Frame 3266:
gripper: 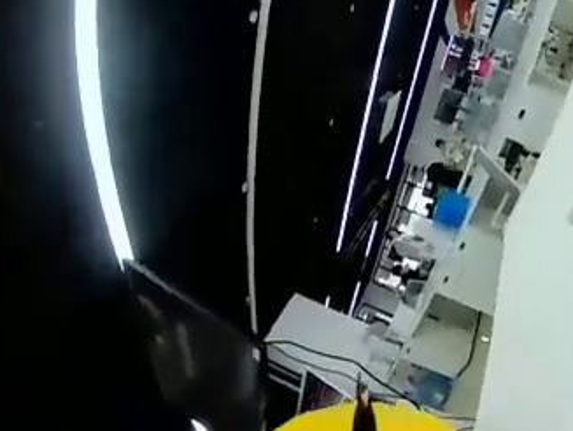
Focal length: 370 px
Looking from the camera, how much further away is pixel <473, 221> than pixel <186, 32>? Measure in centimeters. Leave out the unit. 38
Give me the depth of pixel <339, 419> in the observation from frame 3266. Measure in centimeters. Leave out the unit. 9
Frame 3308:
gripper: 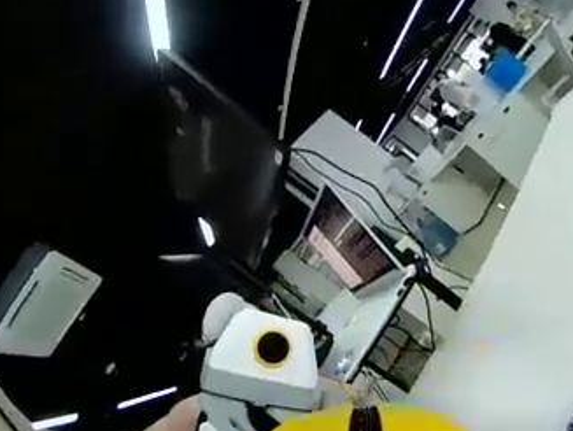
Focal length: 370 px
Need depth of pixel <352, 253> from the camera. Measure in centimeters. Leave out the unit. 83
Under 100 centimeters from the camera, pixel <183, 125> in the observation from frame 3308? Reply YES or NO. YES
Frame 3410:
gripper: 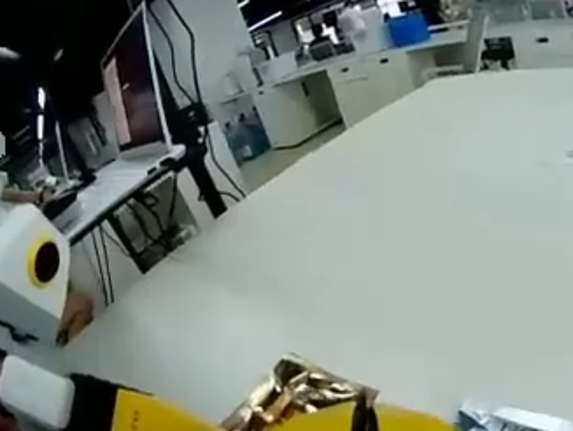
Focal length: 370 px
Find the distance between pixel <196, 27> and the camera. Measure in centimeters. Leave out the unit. 395
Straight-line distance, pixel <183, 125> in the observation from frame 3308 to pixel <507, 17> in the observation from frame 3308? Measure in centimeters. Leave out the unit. 557
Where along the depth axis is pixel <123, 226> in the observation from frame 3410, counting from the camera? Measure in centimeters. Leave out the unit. 173
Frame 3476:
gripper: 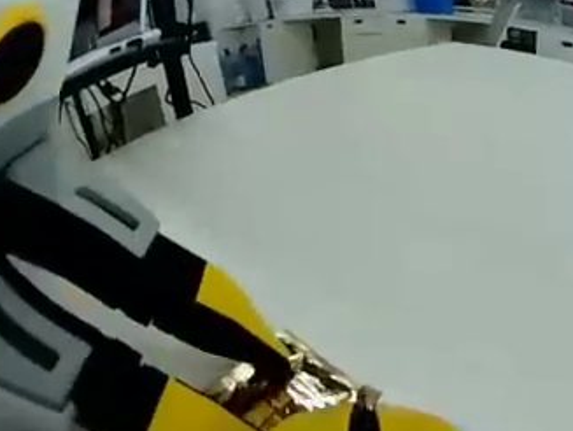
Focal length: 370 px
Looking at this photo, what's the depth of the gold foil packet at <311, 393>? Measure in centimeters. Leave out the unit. 13
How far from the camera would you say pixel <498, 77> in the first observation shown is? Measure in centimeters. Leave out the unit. 348
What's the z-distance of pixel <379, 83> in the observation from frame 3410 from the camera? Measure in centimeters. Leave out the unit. 253
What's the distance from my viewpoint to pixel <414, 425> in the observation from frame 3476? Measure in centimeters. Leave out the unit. 8
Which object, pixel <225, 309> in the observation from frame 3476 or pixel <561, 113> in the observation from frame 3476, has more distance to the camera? pixel <561, 113> in the observation from frame 3476
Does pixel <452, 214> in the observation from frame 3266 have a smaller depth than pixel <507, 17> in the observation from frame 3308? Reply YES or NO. YES
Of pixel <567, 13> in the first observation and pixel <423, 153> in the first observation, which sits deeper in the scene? pixel <423, 153> in the first observation
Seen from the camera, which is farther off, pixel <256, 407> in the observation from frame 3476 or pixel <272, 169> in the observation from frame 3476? pixel <272, 169> in the observation from frame 3476
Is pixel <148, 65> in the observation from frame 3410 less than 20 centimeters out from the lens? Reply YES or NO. NO
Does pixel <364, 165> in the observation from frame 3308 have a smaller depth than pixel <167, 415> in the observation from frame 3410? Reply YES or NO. NO
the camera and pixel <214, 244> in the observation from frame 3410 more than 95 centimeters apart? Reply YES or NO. NO
